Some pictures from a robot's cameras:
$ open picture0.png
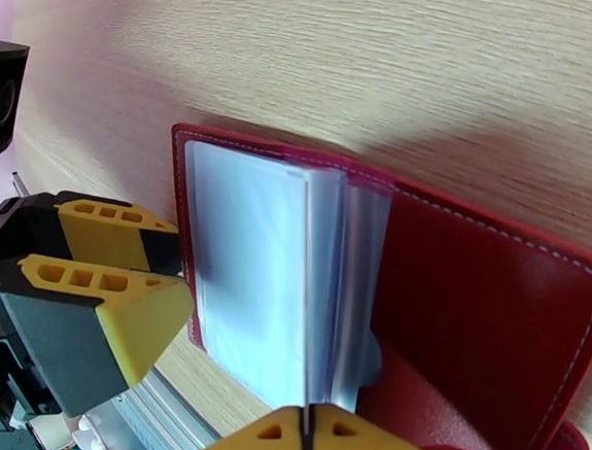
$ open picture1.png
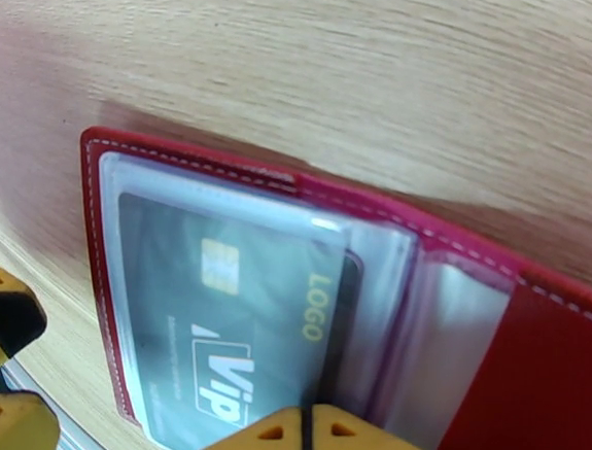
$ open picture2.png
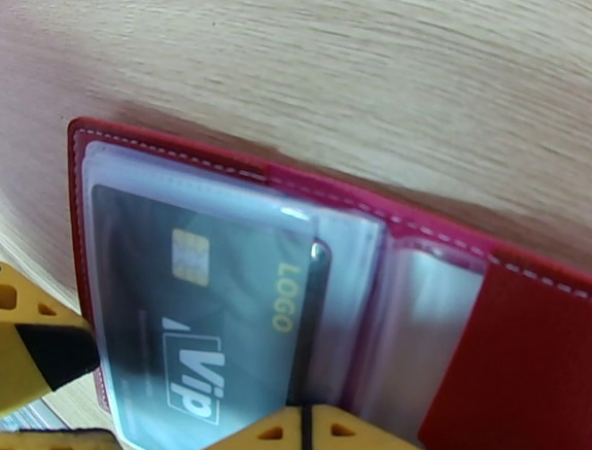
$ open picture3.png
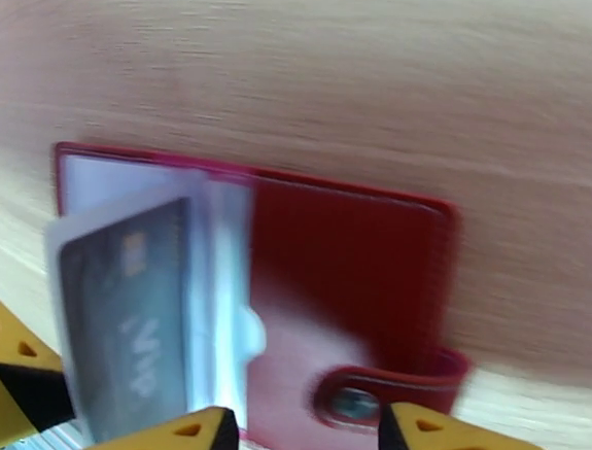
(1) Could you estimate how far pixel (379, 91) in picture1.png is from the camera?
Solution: 0.068 metres.
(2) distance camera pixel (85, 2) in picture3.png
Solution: 0.145 metres.
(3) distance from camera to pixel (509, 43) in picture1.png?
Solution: 0.055 metres.
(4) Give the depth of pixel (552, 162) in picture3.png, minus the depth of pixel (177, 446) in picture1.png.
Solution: -0.029 metres.
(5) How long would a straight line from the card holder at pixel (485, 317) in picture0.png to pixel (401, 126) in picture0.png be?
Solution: 0.050 metres.
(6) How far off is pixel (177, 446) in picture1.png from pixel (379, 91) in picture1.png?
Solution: 0.115 metres.
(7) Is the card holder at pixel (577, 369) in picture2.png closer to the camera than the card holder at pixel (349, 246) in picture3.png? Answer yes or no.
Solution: Yes.
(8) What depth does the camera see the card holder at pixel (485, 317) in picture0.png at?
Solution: 0.086 metres.
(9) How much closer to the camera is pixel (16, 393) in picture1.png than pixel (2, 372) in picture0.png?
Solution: 0.048 metres.
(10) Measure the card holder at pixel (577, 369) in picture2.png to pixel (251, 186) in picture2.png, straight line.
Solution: 0.068 metres.
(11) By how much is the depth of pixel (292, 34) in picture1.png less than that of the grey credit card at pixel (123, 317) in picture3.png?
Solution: 0.031 metres.
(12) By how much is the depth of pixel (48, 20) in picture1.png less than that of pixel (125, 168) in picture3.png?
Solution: 0.044 metres.
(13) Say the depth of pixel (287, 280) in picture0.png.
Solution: 0.130 metres.
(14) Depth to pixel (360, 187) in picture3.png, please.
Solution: 0.113 metres.
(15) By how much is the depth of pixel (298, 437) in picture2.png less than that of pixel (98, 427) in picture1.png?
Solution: 0.106 metres.
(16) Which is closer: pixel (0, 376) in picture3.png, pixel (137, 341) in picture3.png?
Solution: Pixel (0, 376) in picture3.png.
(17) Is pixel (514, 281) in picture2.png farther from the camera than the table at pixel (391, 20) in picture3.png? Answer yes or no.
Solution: No.
